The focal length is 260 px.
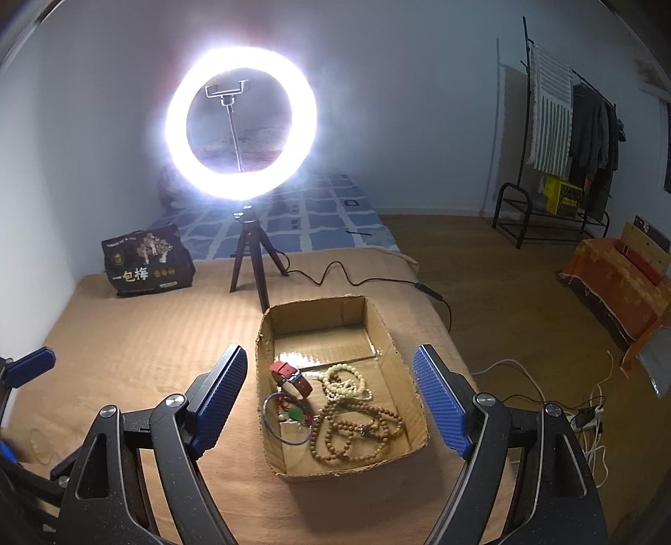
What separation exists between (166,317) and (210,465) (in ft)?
1.107

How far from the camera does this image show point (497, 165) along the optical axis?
1.583m

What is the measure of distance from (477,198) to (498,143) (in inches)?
19.93

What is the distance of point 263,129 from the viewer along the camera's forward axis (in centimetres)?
34.4

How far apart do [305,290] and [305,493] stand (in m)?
0.389

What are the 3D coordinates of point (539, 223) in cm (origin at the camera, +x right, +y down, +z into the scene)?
(187.0, -49.6, 169.9)

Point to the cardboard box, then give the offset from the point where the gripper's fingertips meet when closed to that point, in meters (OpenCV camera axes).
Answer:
(386, 363), offset (0.079, 0.084, 0.220)

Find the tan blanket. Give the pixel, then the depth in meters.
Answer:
(139,335), 0.416 meters

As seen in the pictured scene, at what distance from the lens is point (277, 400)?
32.0 cm

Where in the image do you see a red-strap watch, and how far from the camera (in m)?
[291,377], 0.296 m

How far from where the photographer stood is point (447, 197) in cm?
175.5

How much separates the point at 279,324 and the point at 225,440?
206 mm

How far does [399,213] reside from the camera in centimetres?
182.5

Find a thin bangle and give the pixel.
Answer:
(289,419)

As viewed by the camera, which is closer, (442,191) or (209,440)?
(209,440)

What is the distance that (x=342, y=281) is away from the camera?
56.0 centimetres

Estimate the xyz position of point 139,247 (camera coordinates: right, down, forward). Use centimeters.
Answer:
(-44.7, -7.2, 48.1)

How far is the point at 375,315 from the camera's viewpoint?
384mm

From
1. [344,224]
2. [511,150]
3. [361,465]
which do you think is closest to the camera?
[361,465]

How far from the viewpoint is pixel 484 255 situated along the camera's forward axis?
1.314 metres

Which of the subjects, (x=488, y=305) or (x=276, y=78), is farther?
(x=488, y=305)
